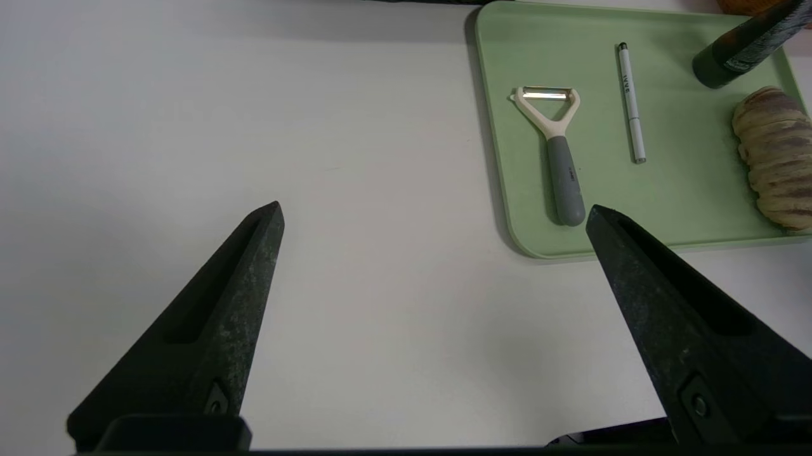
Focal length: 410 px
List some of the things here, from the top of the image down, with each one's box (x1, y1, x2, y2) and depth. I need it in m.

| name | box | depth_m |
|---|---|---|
| dark bottle | [692, 0, 812, 89] | 0.403 |
| green tray | [476, 2, 808, 259] | 0.410 |
| white pen | [619, 42, 646, 164] | 0.413 |
| brown bread loaf | [733, 87, 812, 231] | 0.403 |

